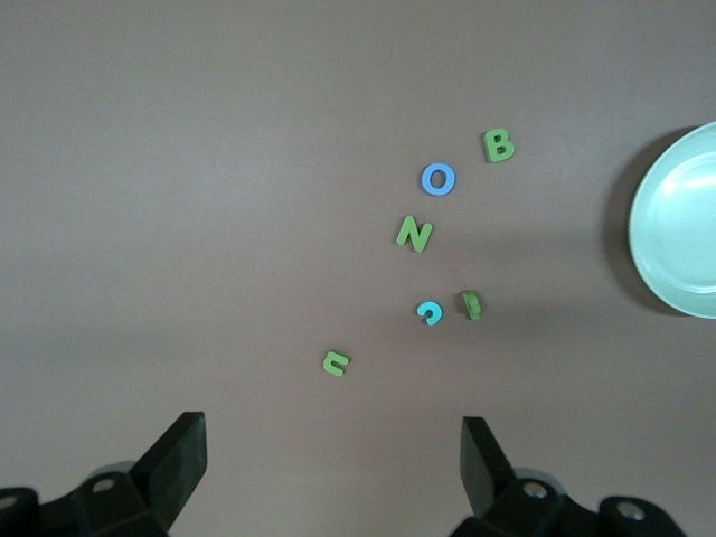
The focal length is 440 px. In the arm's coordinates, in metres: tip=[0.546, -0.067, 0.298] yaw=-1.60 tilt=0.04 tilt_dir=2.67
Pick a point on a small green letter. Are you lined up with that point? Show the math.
Small green letter: pixel (498, 145)
Spot straight below the gripper: (356, 295)
Error right in the image ≈ 0.147 m
Error up in the image ≈ 0.153 m
Image right, in the arm's axes = (cos(yaw), sin(yaw)) = (cos(-1.60), sin(-1.60)) = (-0.029, -1.000)
Image up, in the arm's axes = (-sin(yaw), cos(yaw)) = (1.000, -0.029)
Move = error right · image right + error up · image up = 0.147 · (-0.029, -1.000) + 0.153 · (1.000, -0.029) = (0.149, -0.151) m
Target = tip + move = (0.546, -0.067) + (0.149, -0.151) = (0.695, -0.218) m
Distance to move = √(0.149² + (-0.151)²) = 0.212 m
Lined up (within 0.02 m)? 0.212 ≥ 0.02, so no
